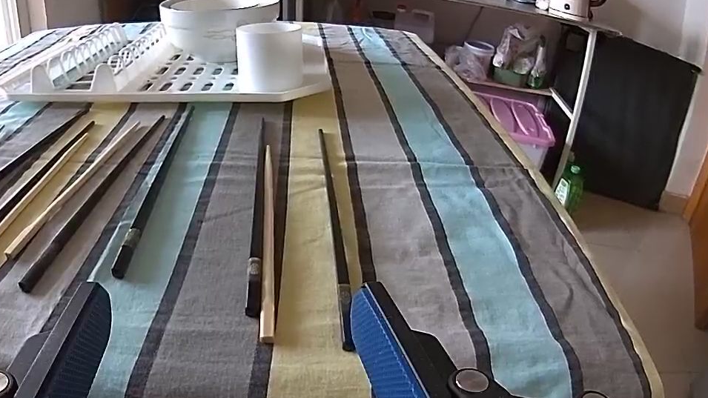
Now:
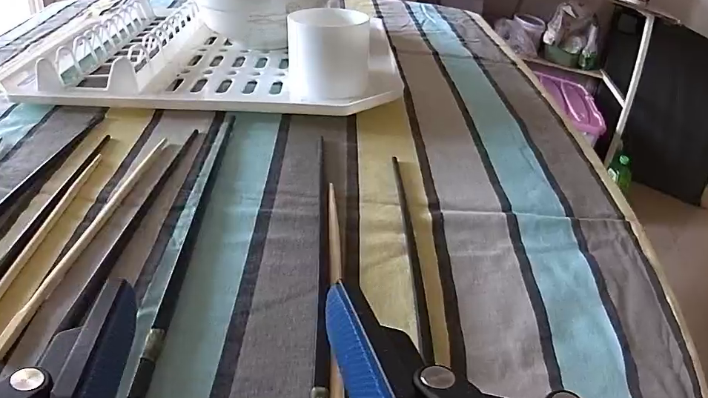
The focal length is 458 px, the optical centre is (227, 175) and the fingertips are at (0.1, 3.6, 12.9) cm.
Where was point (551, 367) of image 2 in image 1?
[445, 256]
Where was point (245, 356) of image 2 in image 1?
[200, 246]
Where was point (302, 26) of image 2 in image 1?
[246, 34]
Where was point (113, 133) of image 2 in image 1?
[97, 120]
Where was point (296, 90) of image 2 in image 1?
[243, 86]
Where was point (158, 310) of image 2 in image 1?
[134, 221]
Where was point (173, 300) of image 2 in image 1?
[146, 215]
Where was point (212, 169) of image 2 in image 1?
[175, 140]
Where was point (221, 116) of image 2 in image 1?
[183, 106]
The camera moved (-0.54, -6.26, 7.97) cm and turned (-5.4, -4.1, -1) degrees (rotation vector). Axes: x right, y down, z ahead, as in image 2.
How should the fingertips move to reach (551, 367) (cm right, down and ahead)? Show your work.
Same point in image 1: (445, 256)
Lens distortion: too large to triangulate
Depth ≈ 15.9 cm
Right of the camera ≈ 15.1 cm
Down from the camera ≈ 8.9 cm
Offset = (right, down, depth) - fingertips = (15.1, 8.9, 15.9) - (0.1, 3.6, 12.9) = (15.0, 5.3, 3.0) cm
Between the fingers? no
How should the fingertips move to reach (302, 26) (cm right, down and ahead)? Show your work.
Same point in image 1: (246, 34)
Lens distortion: small
With the camera's turn undone = (246, 34) rotated by (5.4, 4.1, 1) degrees = (283, -15)
Shift in y = -15 - 26 = -41 px
Pixels from centre = -15 - 175 = -190 px
Depth = (focal length * move down - pixels from centre * move ahead) / shift = (458 * (-6.26) - (-190) * 7.97) / (-41) = (-2867.08 - (-1514.3)) / (-41) = -1352.78 / (-41) = 33.0 cm
Right of the camera ≈ 5.7 cm
Down from the camera ≈ -11.3 cm
Offset = (right, down, depth) - fingertips = (5.7, -11.3, 33.0) - (0.1, 3.6, 12.9) = (5.6, -14.9, 20.1) cm
Between the fingers? no
